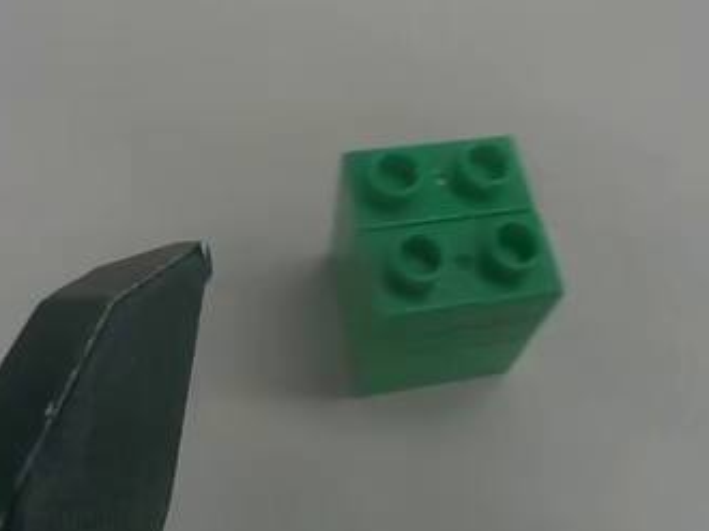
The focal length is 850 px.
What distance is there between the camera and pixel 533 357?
15.3 cm

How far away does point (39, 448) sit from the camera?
6.1 centimetres

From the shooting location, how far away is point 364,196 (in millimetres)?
134

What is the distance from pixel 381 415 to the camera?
5.93 inches

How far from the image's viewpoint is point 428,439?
0.485ft

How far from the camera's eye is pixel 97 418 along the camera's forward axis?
0.069 metres

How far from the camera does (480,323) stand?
134mm

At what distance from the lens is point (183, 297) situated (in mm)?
94

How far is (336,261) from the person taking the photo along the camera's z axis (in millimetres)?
161
